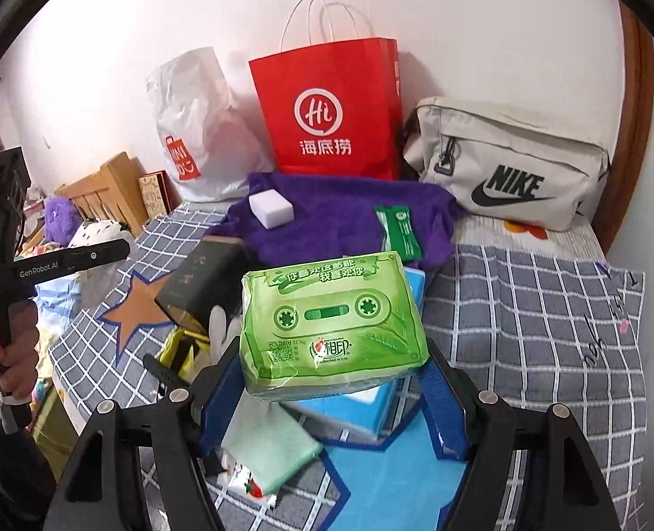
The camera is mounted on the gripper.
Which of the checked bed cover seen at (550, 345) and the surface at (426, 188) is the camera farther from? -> The surface at (426, 188).
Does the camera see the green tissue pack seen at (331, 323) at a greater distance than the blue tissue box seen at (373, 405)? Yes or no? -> No.
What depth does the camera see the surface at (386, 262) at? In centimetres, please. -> 11.2cm.
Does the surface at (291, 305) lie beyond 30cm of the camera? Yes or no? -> No.
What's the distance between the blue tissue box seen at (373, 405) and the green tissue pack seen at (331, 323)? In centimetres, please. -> 11.3cm.
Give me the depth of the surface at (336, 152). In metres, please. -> 0.439m.
